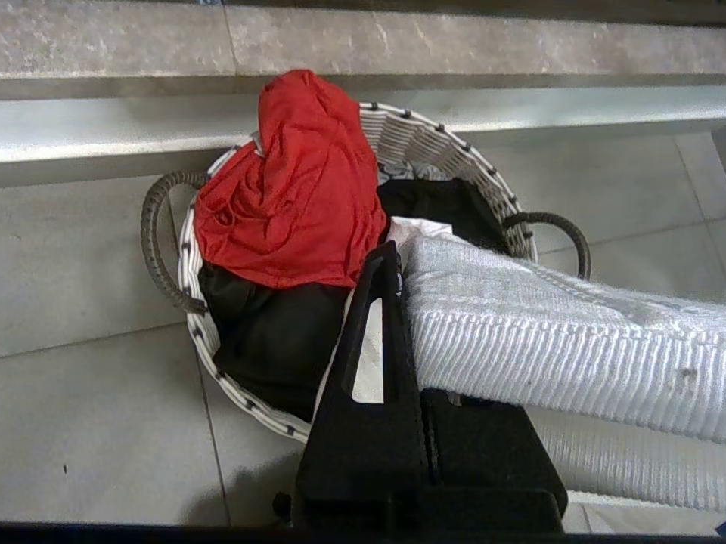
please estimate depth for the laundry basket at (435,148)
58.9 centimeters

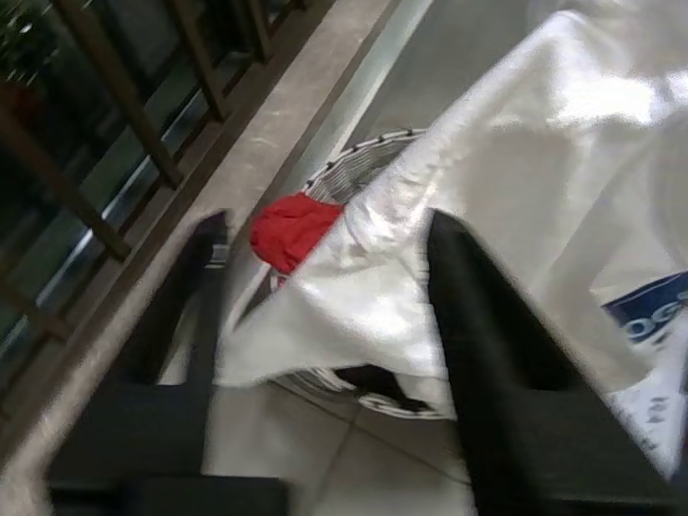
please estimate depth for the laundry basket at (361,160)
77.8 centimeters

